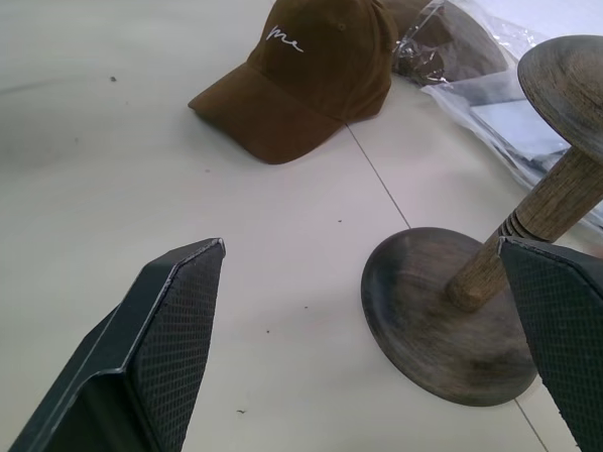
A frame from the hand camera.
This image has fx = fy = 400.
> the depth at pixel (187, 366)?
approx. 75 mm
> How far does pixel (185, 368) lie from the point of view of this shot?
approx. 74 mm
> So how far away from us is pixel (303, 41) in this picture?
approx. 372 mm
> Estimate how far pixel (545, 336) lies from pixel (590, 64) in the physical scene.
approx. 182 mm
